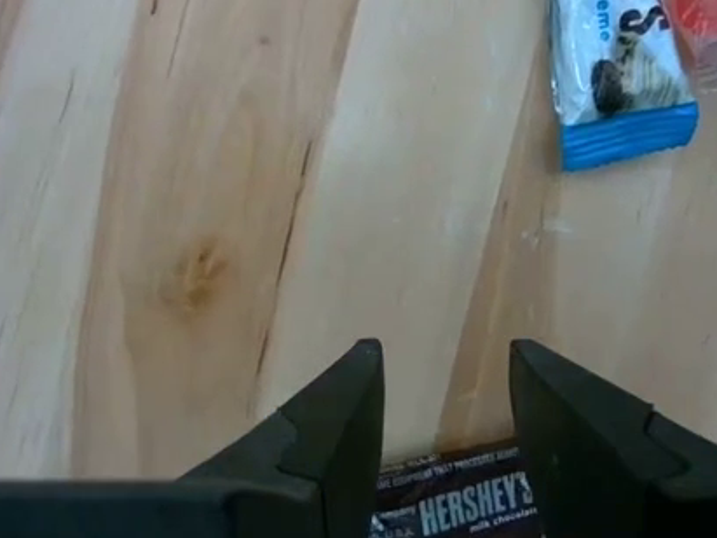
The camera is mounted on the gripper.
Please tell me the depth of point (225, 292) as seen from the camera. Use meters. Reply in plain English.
Approximately 0.127 m.
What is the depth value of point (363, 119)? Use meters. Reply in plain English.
Approximately 0.126 m.
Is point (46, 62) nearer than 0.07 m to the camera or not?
no
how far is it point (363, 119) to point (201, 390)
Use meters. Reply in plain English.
Looks like 0.070 m.
